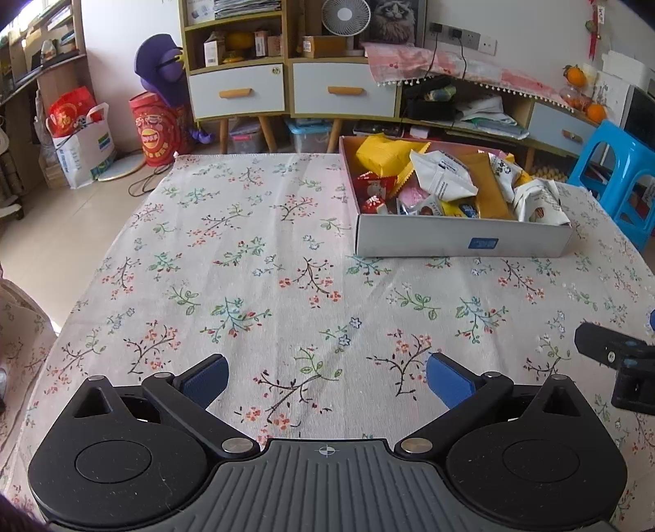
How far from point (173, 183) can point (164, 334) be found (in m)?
0.270

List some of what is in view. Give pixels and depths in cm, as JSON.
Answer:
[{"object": "yellow packet", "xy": [383, 154], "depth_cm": 31.0}, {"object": "counter", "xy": [262, 278], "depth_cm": 26.3}]

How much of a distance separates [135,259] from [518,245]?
400 mm

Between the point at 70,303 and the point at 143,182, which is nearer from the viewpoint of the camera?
the point at 70,303

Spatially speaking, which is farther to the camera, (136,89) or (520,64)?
(136,89)

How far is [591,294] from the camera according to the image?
24.5 cm

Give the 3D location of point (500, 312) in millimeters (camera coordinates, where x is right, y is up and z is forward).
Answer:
(146, -25, 231)

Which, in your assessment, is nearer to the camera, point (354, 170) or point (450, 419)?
point (450, 419)

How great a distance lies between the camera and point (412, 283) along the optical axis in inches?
10.18

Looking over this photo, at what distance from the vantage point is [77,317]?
0.227 meters

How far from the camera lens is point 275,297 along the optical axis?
249 millimetres

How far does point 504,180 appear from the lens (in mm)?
286

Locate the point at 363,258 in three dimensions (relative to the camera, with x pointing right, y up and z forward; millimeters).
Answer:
(32, 22, 280)

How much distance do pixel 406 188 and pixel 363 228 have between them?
0.096 metres

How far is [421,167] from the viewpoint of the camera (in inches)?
10.90

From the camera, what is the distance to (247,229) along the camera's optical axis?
12.25 inches

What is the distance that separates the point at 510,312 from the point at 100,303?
381 millimetres

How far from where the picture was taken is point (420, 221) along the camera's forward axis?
0.247 meters
